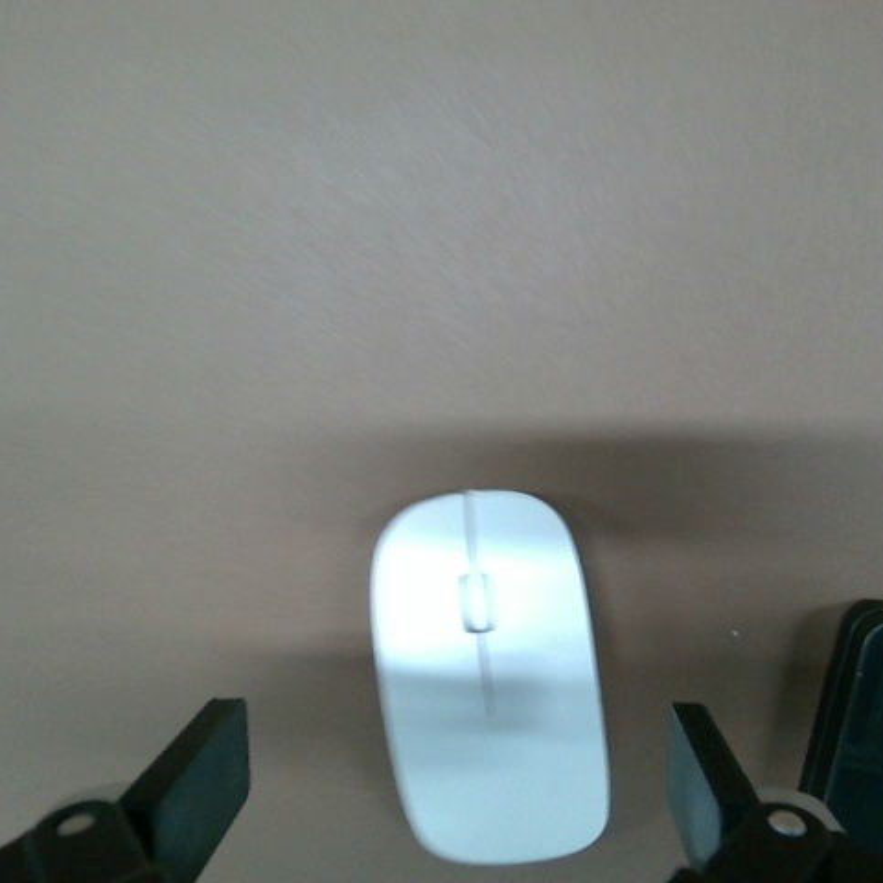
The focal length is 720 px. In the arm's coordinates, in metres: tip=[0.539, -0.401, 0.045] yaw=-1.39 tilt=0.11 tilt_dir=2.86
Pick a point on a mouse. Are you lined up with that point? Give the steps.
Mouse: pixel (490, 674)
Going straight down, the gripper lands at: (471, 658)
Error right in the picture ≈ 0.005 m
Error up in the picture ≈ -0.005 m
Picture right, in the arm's axes = (cos(yaw), sin(yaw)) = (cos(-1.39), sin(-1.39)) = (0.180, -0.984)
Picture up, in the arm's axes = (-sin(yaw), cos(yaw)) = (0.984, 0.180)
Move = error right × picture right + error up × picture up = 0.005 × (0.180, -0.984) + (-0.005) × (0.984, 0.180) = (-0.004, -0.006) m
New position = tip + move = (0.539, -0.401) + (-0.004, -0.006) = (0.535, -0.407) m
Length of the move = √((-0.004)² + (-0.006)²) = 0.007 m
Lined up (within 0.02 m)? 0.007 < 0.02, so yes
